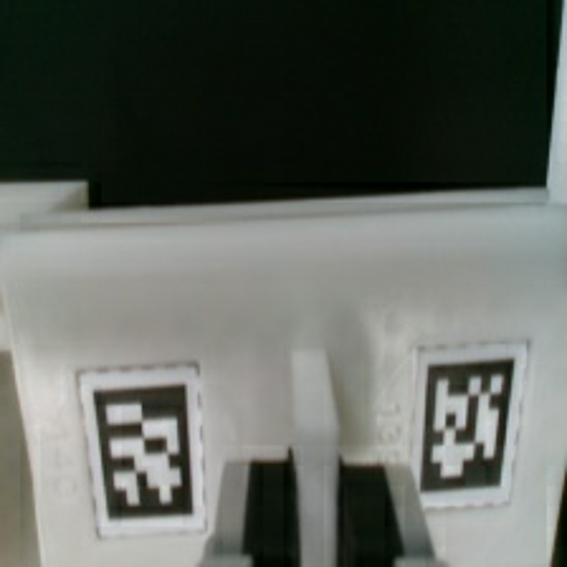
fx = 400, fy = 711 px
Query: check: width of the black-and-white tag marker seen at (145, 436) < 0.02 m?
A) No B) Yes
Result: A)
Query: What distance is the black-and-white tag marker seen at (145, 436) from the camera at?
A) 0.119 m B) 0.065 m
Result: A)
